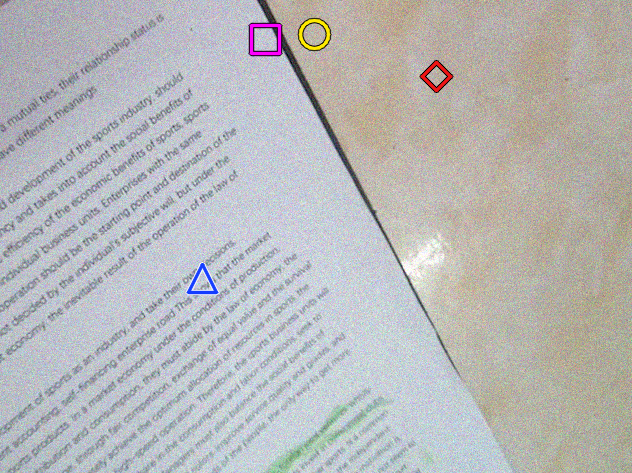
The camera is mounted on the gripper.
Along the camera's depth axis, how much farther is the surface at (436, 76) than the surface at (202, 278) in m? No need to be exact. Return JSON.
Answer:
{"result_m": 0.04}
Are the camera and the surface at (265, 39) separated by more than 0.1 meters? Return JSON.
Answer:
{"result": true}
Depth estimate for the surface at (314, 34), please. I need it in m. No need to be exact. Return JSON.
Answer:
{"result_m": 0.22}
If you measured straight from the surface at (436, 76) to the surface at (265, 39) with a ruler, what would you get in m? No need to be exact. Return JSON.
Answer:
{"result_m": 0.08}
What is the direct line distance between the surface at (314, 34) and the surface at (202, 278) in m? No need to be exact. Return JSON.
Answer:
{"result_m": 0.10}
